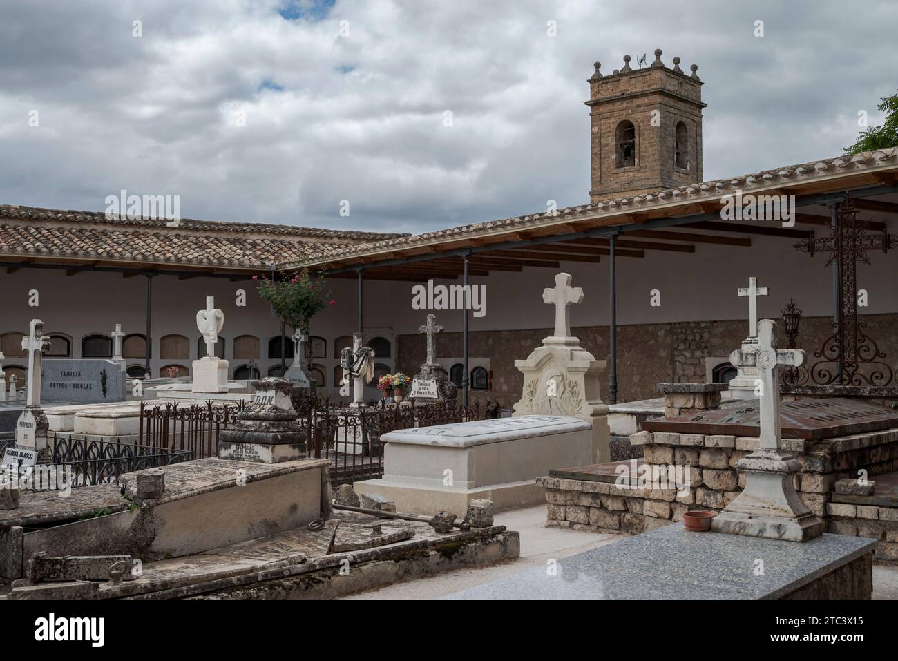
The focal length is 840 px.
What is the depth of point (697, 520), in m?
4.84
